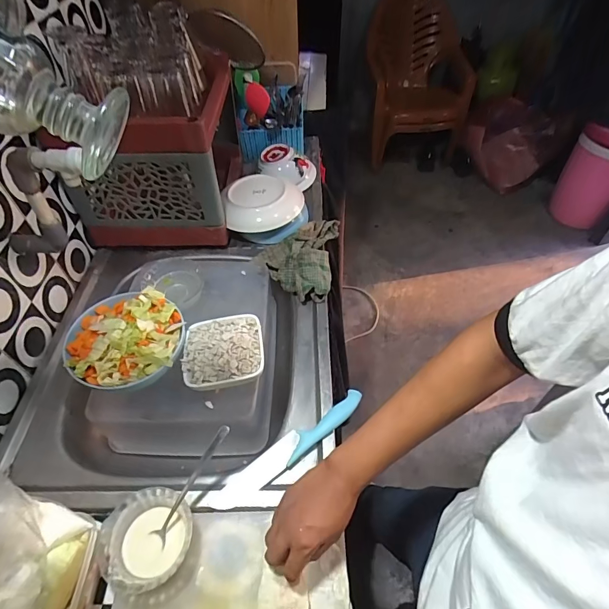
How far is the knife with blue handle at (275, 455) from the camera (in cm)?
57.4
